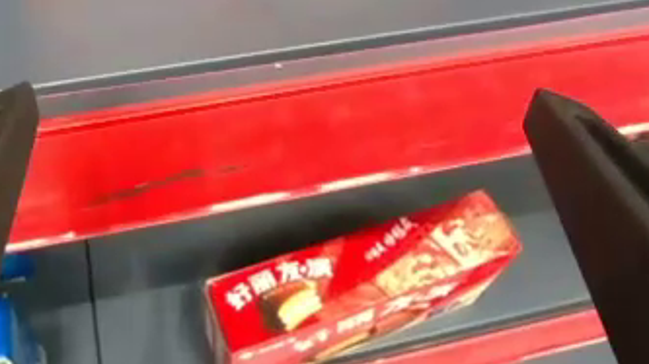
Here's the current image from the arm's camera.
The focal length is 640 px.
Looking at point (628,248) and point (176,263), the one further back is point (176,263).
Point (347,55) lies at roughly 0.197m from the camera.
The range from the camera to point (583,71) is 0.226m.
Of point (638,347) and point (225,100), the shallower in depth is point (638,347).
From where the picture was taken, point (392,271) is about 0.494m away.
